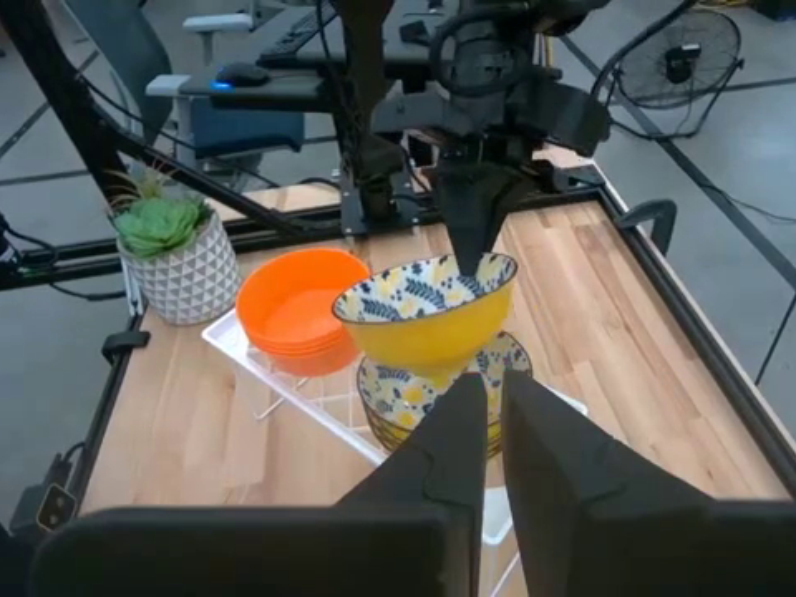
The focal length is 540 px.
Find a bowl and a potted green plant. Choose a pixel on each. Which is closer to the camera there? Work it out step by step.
Bowl: pixel (420, 291), depth ≈ 40.1 cm
Potted green plant: pixel (176, 251), depth ≈ 67.3 cm
Depths: 40.1 < 67.3
Closer: bowl
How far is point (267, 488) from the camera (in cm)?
56.9
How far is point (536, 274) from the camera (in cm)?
78.4
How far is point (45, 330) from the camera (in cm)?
199.5
